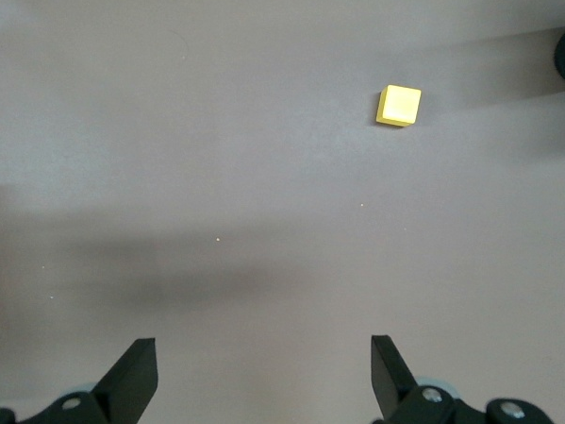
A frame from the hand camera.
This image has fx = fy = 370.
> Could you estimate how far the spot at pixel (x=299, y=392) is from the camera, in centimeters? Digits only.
64.3
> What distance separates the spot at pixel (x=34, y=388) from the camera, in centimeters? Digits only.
66.7
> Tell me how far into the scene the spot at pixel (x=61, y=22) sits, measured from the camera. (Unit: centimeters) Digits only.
58.0
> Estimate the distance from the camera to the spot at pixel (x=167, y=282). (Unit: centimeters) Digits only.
62.8
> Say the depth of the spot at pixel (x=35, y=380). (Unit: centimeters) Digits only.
66.4
